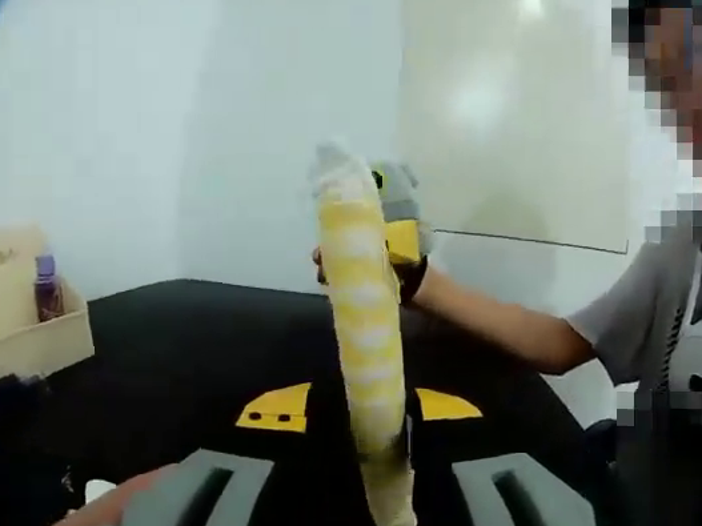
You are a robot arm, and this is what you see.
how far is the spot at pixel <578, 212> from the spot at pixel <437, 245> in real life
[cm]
34.5 centimetres
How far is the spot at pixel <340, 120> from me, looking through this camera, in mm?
It's 509 millimetres away.
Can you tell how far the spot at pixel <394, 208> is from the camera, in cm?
Approximately 21.4 centimetres.
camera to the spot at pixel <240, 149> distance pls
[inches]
Estimated at 21.4 inches.
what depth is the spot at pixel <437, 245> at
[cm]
It's roughly 52.3 centimetres from the lens.
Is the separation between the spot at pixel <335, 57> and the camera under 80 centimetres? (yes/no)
Yes.
